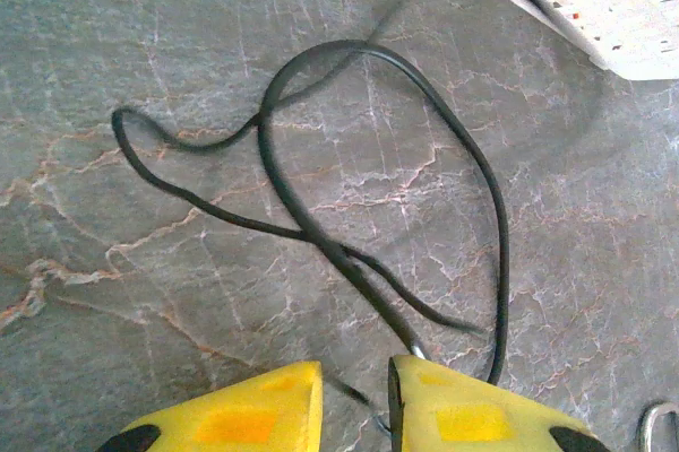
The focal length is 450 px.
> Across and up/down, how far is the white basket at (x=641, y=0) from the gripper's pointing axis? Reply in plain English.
The gripper should go 8.9 cm to the right and 7.3 cm up.
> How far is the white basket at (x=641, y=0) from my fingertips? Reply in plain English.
Roughly 14.3 cm.
